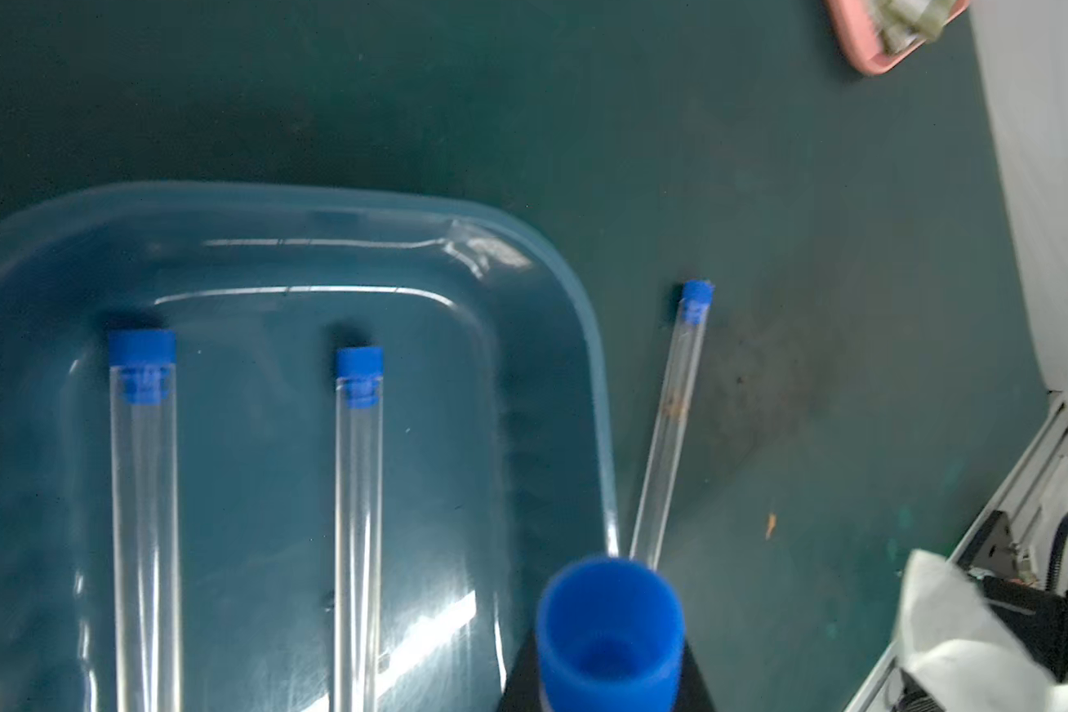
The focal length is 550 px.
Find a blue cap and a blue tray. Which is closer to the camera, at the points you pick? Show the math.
Blue cap: at (634, 674), depth: about 6.6 cm
Blue tray: at (275, 273), depth: about 18.4 cm
Depths: 6.6 < 18.4
Closer: blue cap
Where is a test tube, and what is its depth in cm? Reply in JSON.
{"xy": [140, 348], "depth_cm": 15.8}
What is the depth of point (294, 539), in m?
0.189
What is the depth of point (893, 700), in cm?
40.3
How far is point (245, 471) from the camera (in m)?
0.181
